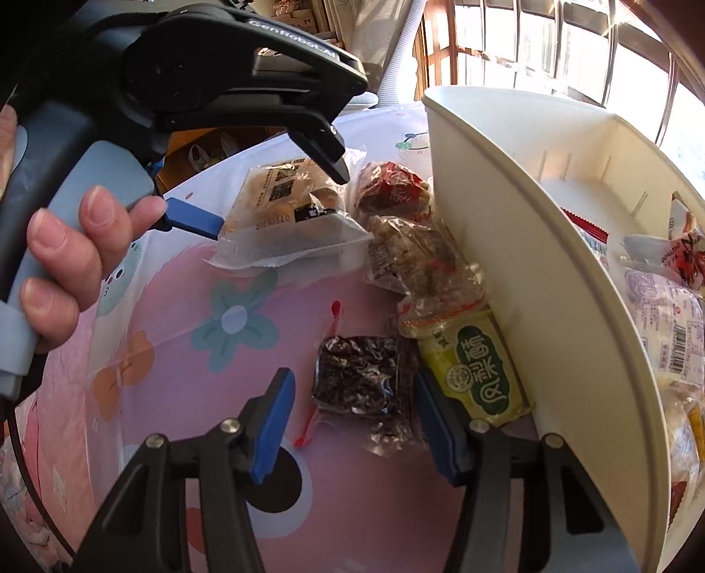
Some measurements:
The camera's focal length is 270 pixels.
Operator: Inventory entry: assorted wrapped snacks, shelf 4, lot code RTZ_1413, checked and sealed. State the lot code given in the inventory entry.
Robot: RTZ_1413
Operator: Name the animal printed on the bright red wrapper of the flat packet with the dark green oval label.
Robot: That packet's wrapper is yellow-green rather than bright red, and no animal is clear on it.
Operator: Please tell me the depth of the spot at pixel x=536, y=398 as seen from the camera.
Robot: I'd estimate 10.0 centimeters.
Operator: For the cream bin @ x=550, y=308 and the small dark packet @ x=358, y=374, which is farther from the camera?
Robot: The small dark packet is more distant.
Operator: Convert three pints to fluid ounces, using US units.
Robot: 48 US fluid ounces
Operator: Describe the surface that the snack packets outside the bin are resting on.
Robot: A pink and lavender cloth with flower designs
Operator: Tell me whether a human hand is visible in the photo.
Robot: Yes, on the left.
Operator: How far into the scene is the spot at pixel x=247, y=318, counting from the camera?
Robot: 17.0 centimeters.
